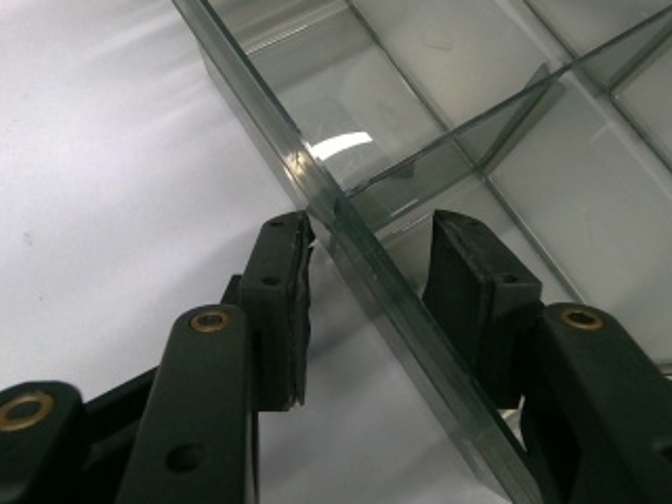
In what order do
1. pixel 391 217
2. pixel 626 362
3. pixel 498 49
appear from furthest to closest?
1. pixel 391 217
2. pixel 498 49
3. pixel 626 362

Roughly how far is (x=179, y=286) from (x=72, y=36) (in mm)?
78

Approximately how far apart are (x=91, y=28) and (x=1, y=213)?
0.186 feet

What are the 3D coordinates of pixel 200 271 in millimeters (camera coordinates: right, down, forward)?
(-32, 5, 109)

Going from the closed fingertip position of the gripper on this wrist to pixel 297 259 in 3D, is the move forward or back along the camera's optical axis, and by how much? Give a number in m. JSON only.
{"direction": "back", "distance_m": 0.036}

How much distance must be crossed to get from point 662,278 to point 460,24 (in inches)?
2.59

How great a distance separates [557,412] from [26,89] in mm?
141

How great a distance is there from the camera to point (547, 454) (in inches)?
2.39

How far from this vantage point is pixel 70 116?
11.8cm

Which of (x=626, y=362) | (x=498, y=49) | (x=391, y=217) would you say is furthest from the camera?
(x=391, y=217)

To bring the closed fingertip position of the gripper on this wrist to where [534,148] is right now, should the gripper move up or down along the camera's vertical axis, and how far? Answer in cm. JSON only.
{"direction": "up", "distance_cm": 2.9}

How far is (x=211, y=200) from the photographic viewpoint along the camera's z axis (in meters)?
0.11

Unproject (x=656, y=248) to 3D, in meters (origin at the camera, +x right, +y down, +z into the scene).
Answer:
(0.060, -0.001, 0.084)

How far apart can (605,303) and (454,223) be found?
0.05 meters

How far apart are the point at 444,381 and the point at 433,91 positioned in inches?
3.15

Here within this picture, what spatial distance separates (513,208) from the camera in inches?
4.57

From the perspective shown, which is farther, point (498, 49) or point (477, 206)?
point (477, 206)

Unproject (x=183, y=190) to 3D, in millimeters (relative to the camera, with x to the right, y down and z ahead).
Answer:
(-38, -16, 114)

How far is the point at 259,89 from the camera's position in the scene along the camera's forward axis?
0.08m

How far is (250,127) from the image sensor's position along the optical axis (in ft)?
0.38

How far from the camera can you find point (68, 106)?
11.8cm

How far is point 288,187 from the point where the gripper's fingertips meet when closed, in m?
0.03

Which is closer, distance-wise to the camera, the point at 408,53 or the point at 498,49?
the point at 498,49

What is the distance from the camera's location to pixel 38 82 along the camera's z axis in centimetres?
12.0

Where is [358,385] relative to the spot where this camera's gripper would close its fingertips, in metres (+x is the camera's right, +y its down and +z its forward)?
(-0.007, 0.024, -0.008)

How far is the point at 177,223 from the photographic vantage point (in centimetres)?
11.2
